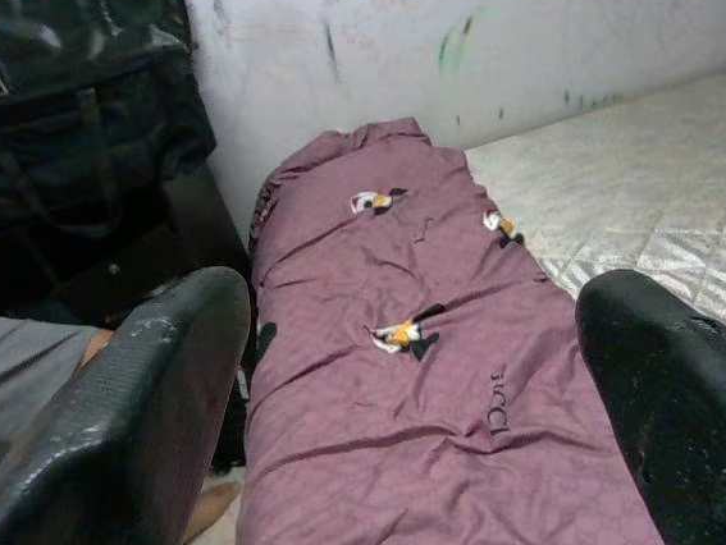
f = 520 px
**Question:** Could you estimate how far the point at (201, 407) is from the camera (mm)? Return JSON.
**Answer:** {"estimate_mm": 79}

**Question:** What's the range from the camera to the blanket near (415, 384) (mm)? Return JSON.
**Answer:** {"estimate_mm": 623}

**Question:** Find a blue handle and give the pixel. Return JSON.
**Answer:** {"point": null}

